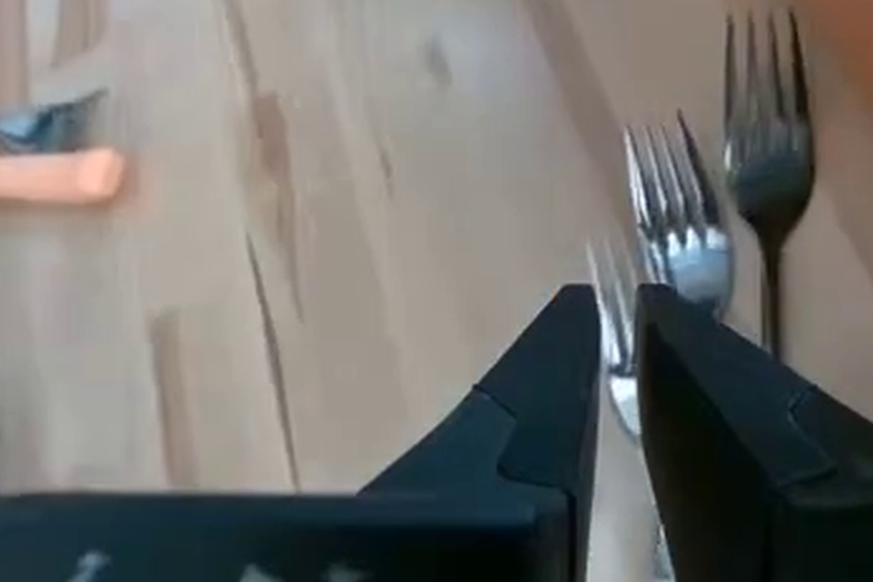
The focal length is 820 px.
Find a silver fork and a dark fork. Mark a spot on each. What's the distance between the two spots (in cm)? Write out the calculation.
Silver fork: pixel (676, 206), depth ≈ 23.3 cm
Dark fork: pixel (763, 144), depth ≈ 23.0 cm
Gap across the image ≈ 3.0 cm
Depth gap = 23.3 - 23.0 = 0.3 cm
Total distance = sqrt(gap across the image^2 + depth gap^2) = sqrt(3.0^2 + 0.3^2) = 3.0 cm
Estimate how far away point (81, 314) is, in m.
0.289
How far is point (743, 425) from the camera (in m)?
0.069
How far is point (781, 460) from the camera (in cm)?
6.3
